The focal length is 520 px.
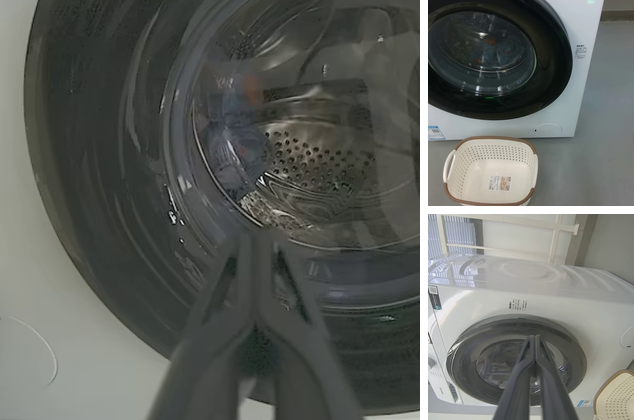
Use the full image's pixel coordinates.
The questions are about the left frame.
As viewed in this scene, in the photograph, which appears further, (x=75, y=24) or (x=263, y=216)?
(x=263, y=216)

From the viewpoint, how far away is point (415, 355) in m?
0.416

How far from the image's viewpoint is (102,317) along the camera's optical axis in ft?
1.662

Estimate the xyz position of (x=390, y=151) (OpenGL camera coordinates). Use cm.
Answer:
(14.2, 4.6, -39.5)

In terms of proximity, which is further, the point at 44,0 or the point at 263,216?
the point at 263,216

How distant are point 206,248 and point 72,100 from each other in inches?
6.33

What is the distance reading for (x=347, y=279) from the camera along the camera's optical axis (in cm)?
44.5

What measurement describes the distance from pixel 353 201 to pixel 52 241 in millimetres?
265

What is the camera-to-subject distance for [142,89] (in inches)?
14.45

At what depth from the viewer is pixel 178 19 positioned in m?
0.343

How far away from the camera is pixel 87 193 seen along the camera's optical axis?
0.392 m

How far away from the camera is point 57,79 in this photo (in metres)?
0.357

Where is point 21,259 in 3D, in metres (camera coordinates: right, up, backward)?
(-0.169, -0.044, -0.494)

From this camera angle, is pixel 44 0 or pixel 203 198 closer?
pixel 44 0

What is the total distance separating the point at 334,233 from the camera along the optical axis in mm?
438

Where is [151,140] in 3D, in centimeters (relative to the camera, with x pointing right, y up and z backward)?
(-4.4, 5.2, -39.1)

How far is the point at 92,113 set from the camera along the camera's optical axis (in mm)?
367

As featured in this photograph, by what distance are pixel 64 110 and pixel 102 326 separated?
231 millimetres

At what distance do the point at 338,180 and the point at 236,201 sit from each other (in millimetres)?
87

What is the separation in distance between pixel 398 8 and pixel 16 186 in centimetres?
33.8

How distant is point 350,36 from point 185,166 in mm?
162
